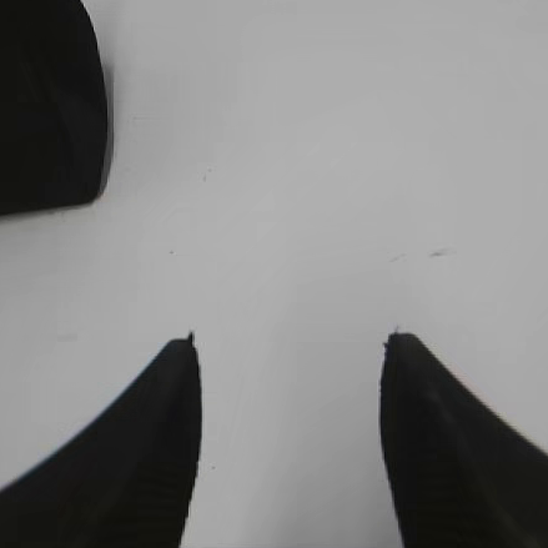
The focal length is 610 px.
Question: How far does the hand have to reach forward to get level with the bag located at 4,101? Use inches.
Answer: 10 inches

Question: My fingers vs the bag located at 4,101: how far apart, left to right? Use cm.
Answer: Left 16 centimeters

